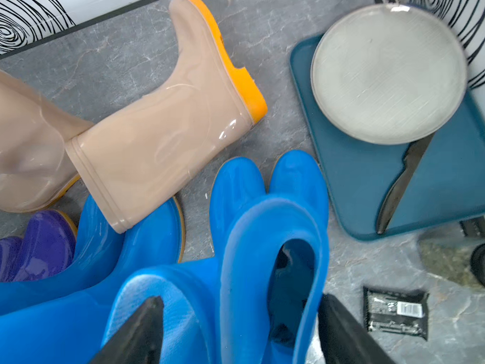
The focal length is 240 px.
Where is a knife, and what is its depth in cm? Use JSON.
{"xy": [416, 149], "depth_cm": 33.8}
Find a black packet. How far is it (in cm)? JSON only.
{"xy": [395, 311], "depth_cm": 30.3}
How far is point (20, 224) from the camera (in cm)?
44.5
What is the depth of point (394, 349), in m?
0.30
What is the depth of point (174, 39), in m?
0.46
